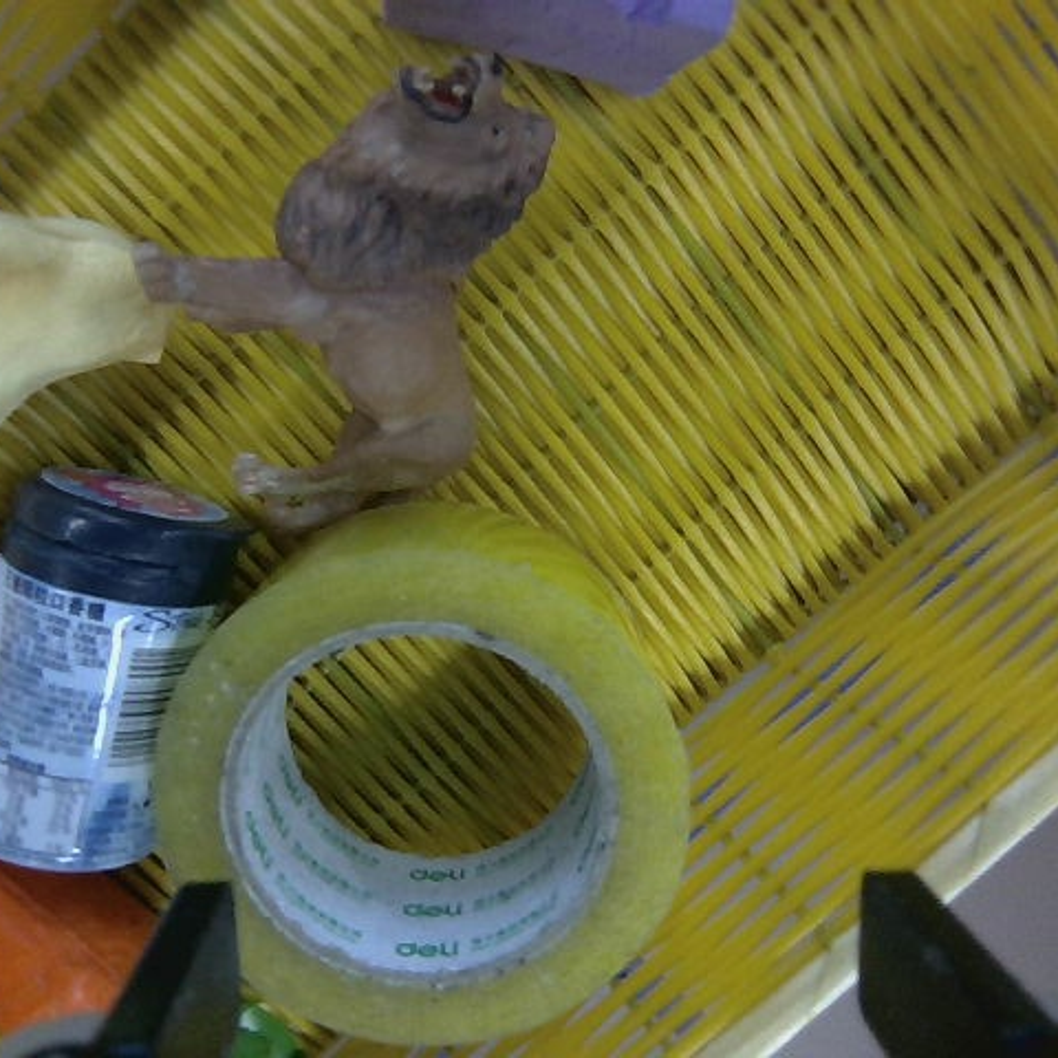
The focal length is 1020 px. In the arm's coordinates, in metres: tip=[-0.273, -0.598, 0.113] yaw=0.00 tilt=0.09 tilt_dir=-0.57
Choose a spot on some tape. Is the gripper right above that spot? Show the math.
Tape: pixel (419, 772)
Going straight down, the gripper lands at: (483, 698)
Error right in the image ≈ -0.017 m
Error up in the image ≈ -0.019 m
Image right, in the arm's axes = (cos(yaw), sin(yaw)) = (cos(0.00), sin(0.00)) = (1.000, 0.000)
Image up, in the arm's axes = (-sin(yaw), cos(yaw)) = (0.000, 1.000)
Move = error right · image right + error up · image up = -0.017 · (1.000, 0.000) + (-0.019) · (0.000, 1.000) = (-0.017, -0.019) m
New position = tip + move = (-0.273, -0.598) + (-0.017, -0.019) = (-0.290, -0.617) m
Length of the move = √((-0.017)² + (-0.019)²) = 0.025 m
Lined up (within 0.02 m)? 0.025 ≥ 0.02, so no
